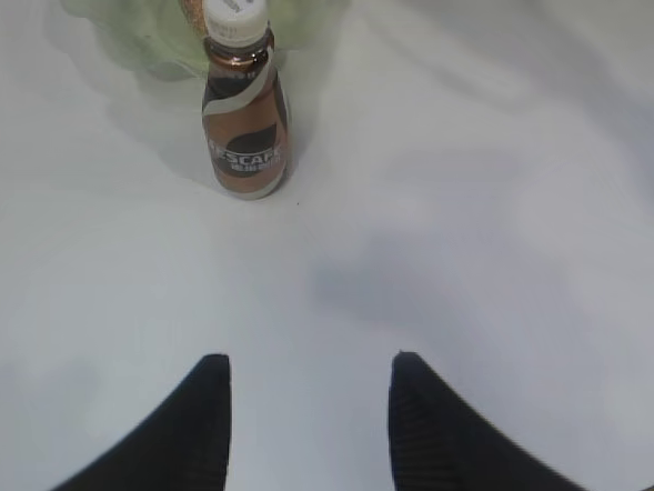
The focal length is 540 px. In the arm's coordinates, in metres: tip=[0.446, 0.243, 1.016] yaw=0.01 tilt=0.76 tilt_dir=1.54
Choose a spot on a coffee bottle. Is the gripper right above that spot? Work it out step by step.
Coffee bottle: at (243, 111)
Where the gripper would land: (286, 447)
Error right in the image ≈ -0.030 m
Error up in the image ≈ 0.177 m
Image right, in the arm's axes = (cos(yaw), sin(yaw)) = (cos(0.01), sin(0.01)) = (1.000, 0.010)
Image up, in the arm's axes = (-sin(yaw), cos(yaw)) = (-0.010, 1.000)
Move = error right × image right + error up × image up = -0.030 × (1.000, 0.010) + 0.177 × (-0.010, 1.000) = (-0.032, 0.177) m
Target = tip + move = (0.446, 0.243) + (-0.032, 0.177) = (0.414, 0.420) m
Distance to move = √((-0.032)² + 0.177²) = 0.180 m
Lined up (within 0.02 m)? 0.180 ≥ 0.02, so no
